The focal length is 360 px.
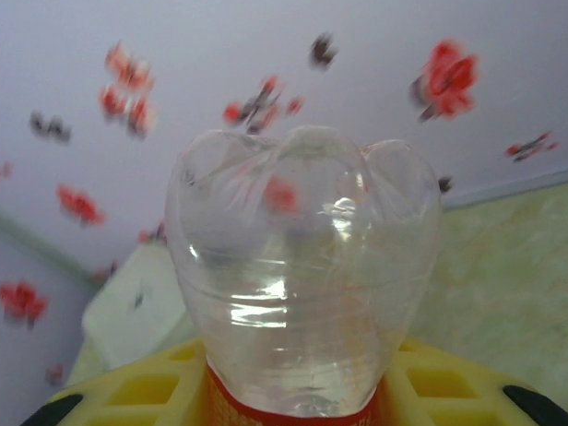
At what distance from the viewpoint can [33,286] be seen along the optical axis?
0.83 m

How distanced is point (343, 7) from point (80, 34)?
0.35 meters

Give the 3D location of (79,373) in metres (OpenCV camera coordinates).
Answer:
(-0.448, 0.353, 0.781)

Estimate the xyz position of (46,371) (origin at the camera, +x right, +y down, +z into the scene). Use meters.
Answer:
(-0.546, 0.364, 0.818)

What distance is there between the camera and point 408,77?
0.49m

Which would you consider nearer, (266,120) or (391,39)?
(391,39)

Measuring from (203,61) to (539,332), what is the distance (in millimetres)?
566

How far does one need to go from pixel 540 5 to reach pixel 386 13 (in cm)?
17.3

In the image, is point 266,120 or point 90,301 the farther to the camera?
point 90,301

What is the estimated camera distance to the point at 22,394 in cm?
76.7

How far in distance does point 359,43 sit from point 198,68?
222 millimetres

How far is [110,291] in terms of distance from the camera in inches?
29.82

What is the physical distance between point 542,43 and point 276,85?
0.34 metres

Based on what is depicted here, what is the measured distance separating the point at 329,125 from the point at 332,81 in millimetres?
73

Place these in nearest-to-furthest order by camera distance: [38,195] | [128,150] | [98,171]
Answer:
[128,150]
[98,171]
[38,195]

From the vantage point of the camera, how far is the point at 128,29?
470 millimetres

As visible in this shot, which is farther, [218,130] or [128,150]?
[128,150]

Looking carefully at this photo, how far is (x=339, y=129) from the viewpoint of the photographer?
0.56 m

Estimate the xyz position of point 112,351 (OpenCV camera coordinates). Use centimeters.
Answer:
(-31.1, 25.1, 64.5)

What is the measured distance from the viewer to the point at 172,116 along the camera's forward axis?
1.860 feet

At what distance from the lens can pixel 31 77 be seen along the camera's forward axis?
1.747ft

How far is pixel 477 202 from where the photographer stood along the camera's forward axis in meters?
0.60

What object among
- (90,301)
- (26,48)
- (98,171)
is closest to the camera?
(26,48)
